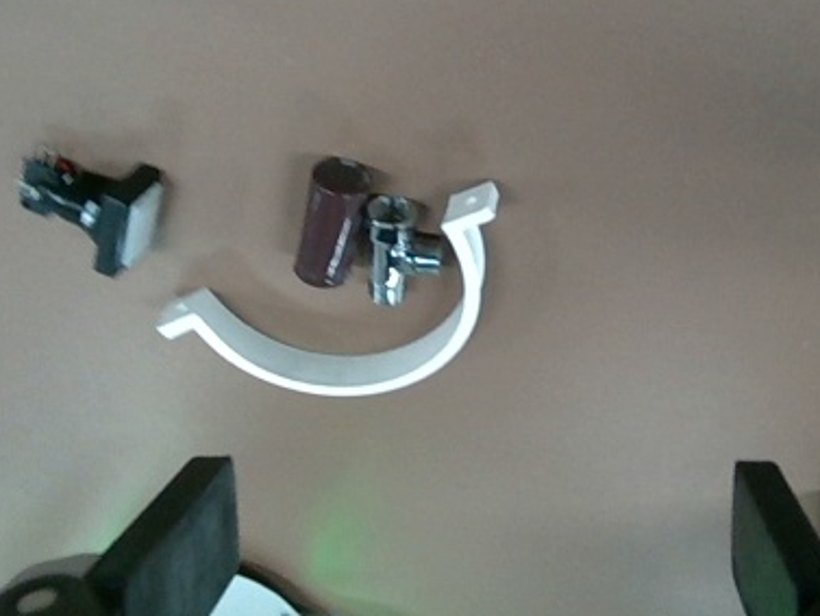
1. Suppose a fan blew on the white curved strip from the side that faces the centre of the picture. Which way would it get pushed, right or left?
left
2. Compared with the brown cylinder at [340, 188], does the white curved strip have more room between it and the photo's top edge?
yes
3. If a crop box centered on the white curved strip were slid until it was centered on the brown cylinder at [340, 188], would it slide left or right?
right
